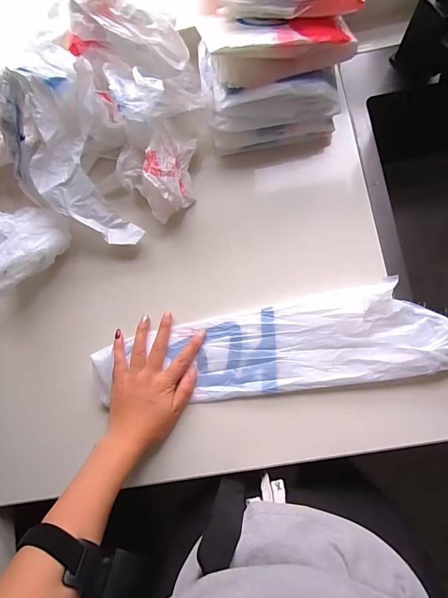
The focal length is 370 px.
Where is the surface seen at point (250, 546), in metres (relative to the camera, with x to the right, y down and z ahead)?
(0.024, 0.221, 0.323)

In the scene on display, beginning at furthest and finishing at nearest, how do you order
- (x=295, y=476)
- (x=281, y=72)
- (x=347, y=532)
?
(x=295, y=476), (x=281, y=72), (x=347, y=532)

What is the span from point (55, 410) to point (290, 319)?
0.435 metres

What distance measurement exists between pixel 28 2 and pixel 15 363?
869mm

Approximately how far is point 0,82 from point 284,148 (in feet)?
1.176

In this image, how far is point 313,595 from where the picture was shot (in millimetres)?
246

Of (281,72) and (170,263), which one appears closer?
(281,72)

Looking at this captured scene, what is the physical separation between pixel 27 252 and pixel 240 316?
28.1 centimetres

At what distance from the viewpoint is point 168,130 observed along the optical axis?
0.501 meters

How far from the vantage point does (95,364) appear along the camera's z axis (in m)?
0.461

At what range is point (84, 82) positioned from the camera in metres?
0.462

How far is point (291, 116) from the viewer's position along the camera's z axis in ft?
1.638

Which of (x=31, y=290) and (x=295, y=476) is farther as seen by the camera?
(x=295, y=476)

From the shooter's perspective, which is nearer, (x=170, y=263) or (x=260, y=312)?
(x=260, y=312)

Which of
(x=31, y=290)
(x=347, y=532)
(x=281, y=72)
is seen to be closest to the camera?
(x=347, y=532)

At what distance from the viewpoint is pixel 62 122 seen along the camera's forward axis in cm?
49.5

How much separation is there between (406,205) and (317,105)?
0.381 m

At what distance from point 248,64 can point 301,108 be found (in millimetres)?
87

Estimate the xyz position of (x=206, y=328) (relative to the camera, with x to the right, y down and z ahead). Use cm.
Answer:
(-2.4, 4.0, 49.1)

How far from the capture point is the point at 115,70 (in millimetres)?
479

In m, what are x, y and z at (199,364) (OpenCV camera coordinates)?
(-0.032, 0.087, 0.485)

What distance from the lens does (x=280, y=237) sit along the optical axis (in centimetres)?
61.2

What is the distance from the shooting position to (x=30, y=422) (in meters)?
0.634
